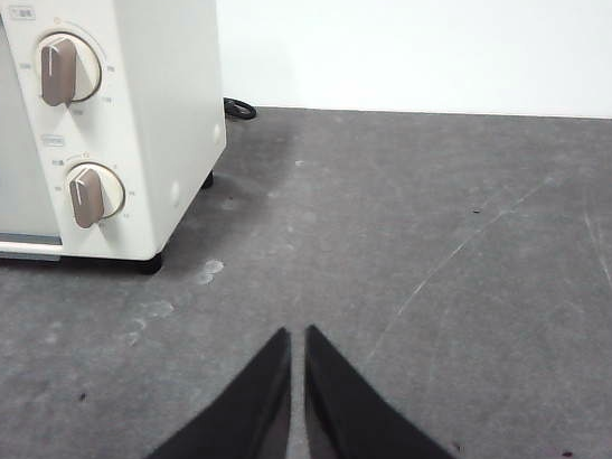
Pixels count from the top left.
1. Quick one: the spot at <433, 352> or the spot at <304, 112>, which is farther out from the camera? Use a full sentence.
As for the spot at <304, 112> and the spot at <433, 352>, the farther away is the spot at <304, 112>.
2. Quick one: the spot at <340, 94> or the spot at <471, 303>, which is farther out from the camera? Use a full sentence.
As for the spot at <471, 303> and the spot at <340, 94>, the farther away is the spot at <340, 94>.
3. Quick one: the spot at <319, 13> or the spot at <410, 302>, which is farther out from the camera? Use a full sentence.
As for the spot at <410, 302> and the spot at <319, 13>, the farther away is the spot at <319, 13>.
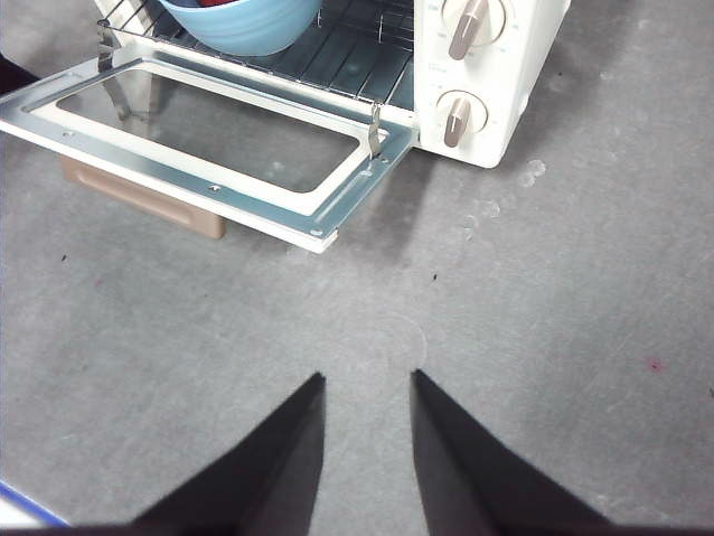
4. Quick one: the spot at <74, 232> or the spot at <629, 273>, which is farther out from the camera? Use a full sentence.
As for the spot at <629, 273> and the spot at <74, 232>, the farther away is the spot at <74, 232>.
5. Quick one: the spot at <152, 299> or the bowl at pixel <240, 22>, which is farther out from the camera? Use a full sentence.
As for the bowl at pixel <240, 22> and the spot at <152, 299>, the farther away is the spot at <152, 299>.
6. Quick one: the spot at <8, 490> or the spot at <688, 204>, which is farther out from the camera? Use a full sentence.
As for the spot at <688, 204> and the spot at <8, 490>, the farther away is the spot at <688, 204>.
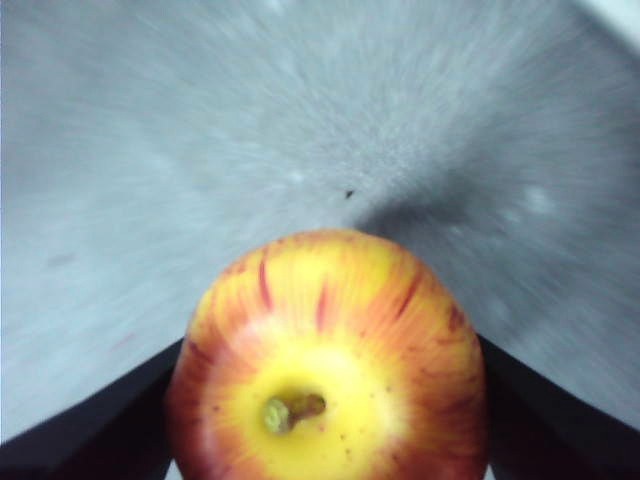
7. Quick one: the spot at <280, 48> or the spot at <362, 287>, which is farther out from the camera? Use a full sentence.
As for the spot at <362, 287> and the spot at <280, 48>, the farther away is the spot at <280, 48>.
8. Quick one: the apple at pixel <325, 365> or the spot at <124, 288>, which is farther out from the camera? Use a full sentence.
As for the spot at <124, 288> and the apple at pixel <325, 365>, the farther away is the spot at <124, 288>.
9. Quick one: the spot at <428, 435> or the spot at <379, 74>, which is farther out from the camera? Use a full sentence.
As for the spot at <379, 74> and the spot at <428, 435>, the farther away is the spot at <379, 74>.
